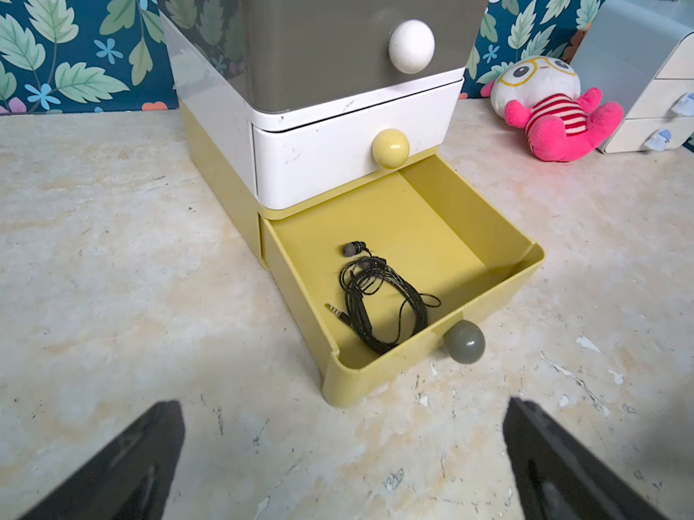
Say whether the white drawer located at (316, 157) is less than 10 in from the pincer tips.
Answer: yes
